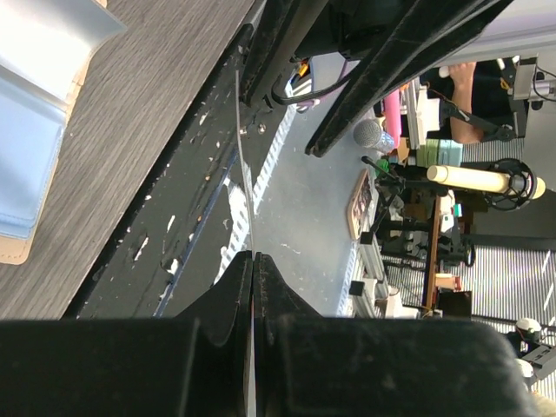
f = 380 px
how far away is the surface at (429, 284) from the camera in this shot 2719mm.
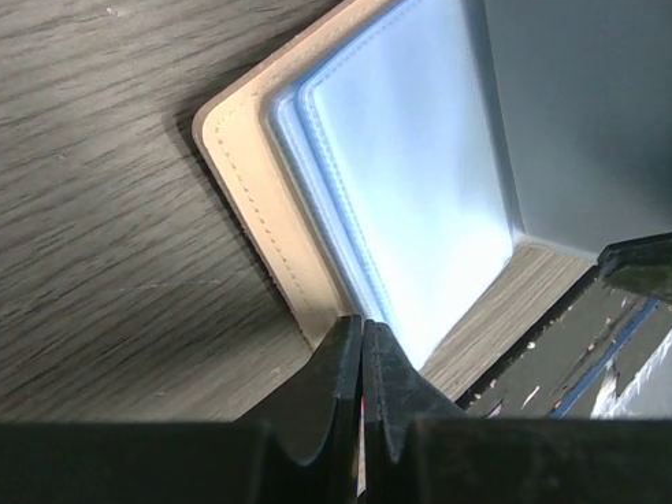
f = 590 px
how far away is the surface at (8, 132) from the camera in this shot 93mm.
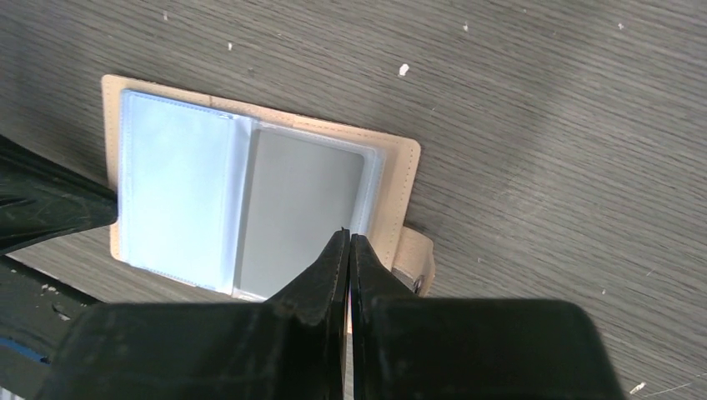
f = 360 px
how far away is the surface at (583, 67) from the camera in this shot 141mm.
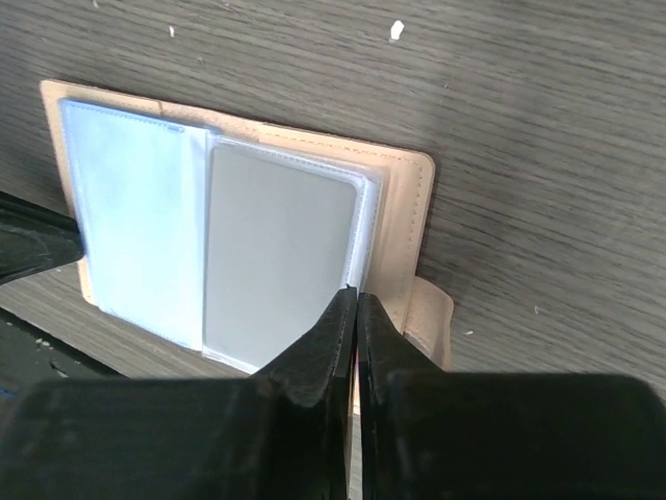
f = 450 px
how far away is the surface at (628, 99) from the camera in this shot 108mm.
